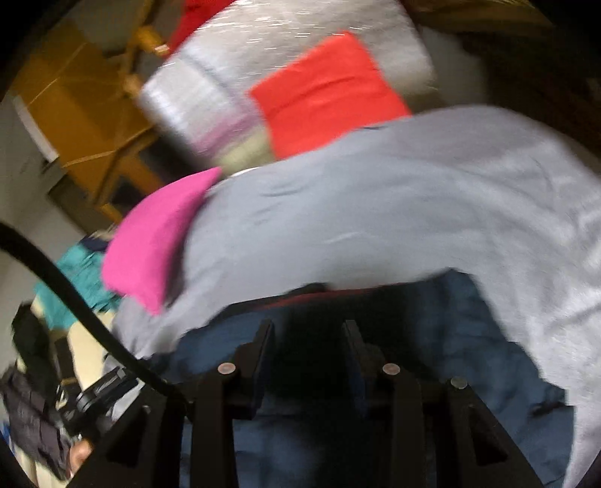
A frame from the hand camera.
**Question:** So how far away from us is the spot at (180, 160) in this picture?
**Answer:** Roughly 81.9 cm

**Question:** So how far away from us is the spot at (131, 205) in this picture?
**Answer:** Roughly 80.7 cm

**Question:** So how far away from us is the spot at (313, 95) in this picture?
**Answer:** Roughly 50.6 cm

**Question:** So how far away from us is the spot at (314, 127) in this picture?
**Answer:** Roughly 52.6 cm

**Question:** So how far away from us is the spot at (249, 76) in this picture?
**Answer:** Roughly 56.3 cm

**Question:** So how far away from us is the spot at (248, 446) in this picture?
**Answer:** Roughly 10.4 cm

